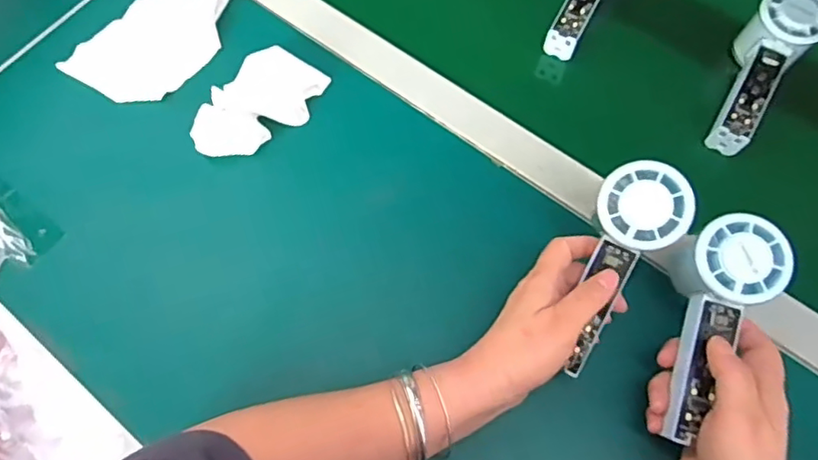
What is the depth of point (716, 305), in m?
0.372
